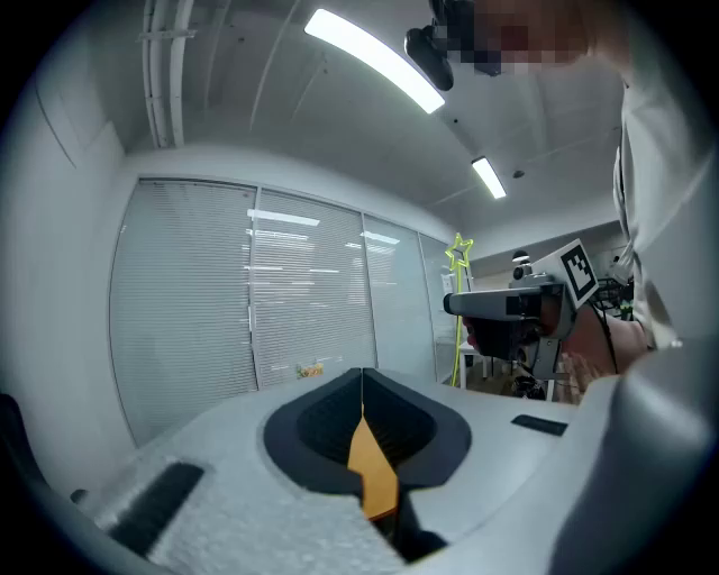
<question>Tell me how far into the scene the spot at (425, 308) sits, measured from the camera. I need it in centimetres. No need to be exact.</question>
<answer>It's about 220 cm away.</answer>
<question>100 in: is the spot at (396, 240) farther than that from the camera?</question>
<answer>No.</answer>
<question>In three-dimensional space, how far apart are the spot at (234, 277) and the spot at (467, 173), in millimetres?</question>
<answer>That's roughly 3665 mm.</answer>
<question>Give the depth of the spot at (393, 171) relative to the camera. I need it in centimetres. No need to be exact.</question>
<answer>237 cm from the camera.</answer>
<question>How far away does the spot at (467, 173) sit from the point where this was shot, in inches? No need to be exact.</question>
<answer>94 in from the camera.</answer>
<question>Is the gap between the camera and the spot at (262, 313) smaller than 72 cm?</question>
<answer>No.</answer>
